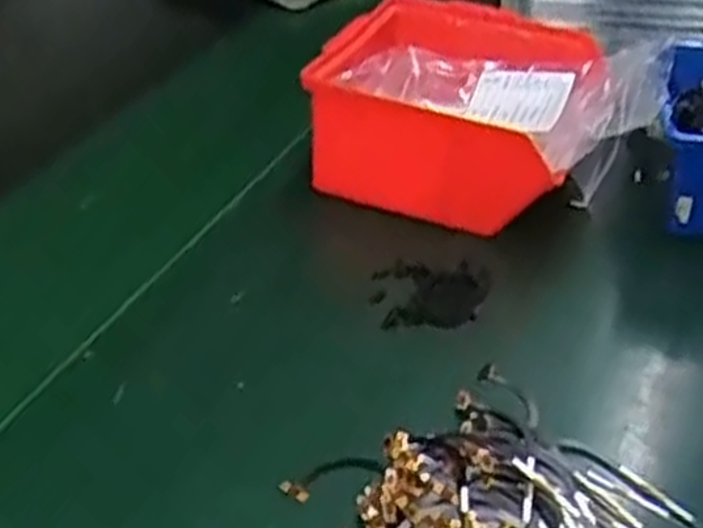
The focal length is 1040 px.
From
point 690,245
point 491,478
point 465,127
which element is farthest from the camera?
point 690,245

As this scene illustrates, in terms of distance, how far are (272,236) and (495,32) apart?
17.0 cm

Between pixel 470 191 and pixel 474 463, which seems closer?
pixel 474 463

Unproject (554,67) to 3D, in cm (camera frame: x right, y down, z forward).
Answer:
(10.7, -10.4, 54.3)

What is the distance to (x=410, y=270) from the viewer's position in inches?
18.61

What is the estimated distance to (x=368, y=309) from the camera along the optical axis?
0.462 m

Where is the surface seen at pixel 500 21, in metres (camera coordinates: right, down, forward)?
(0.078, -0.127, 0.541)

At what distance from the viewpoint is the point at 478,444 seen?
1.259 ft

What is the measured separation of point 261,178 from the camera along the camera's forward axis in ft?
1.629

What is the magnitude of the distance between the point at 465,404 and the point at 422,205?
0.118 metres

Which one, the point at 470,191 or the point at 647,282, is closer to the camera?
the point at 470,191

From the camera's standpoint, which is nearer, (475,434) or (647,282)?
(475,434)

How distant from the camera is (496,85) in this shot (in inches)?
20.85

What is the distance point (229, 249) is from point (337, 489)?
14.3cm

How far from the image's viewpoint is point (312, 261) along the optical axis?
0.479 meters

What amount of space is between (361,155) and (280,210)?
0.047 metres

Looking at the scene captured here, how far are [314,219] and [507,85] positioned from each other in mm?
123

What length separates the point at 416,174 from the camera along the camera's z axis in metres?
0.476

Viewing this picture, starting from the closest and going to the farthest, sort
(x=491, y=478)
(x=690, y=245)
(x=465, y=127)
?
1. (x=491, y=478)
2. (x=465, y=127)
3. (x=690, y=245)

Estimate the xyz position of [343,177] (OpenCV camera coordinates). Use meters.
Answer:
(-0.004, -0.042, 0.499)

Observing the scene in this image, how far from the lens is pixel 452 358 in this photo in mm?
443

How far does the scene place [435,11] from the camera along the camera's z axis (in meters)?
0.549

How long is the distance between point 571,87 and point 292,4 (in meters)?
0.250
